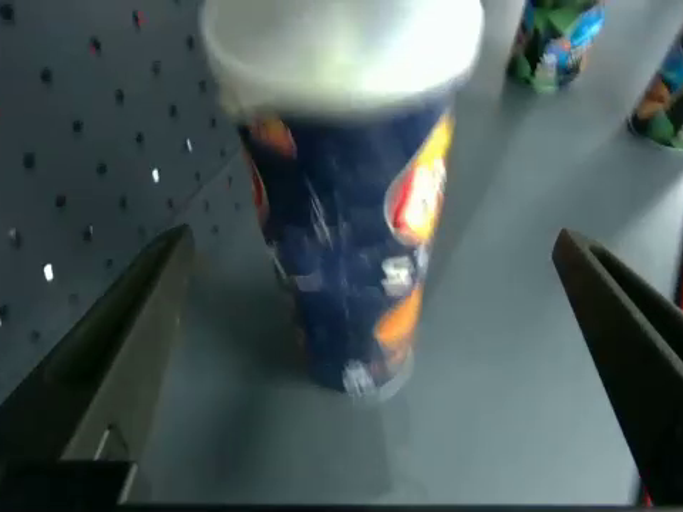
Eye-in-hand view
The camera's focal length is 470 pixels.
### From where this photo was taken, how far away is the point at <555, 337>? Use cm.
29 cm.

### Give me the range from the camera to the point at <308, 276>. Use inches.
7 in.

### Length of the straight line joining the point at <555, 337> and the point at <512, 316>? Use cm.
3 cm.

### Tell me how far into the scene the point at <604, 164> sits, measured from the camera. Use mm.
385 mm.

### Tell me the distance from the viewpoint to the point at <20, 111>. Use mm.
199 mm.

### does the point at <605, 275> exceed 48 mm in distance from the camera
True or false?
True.

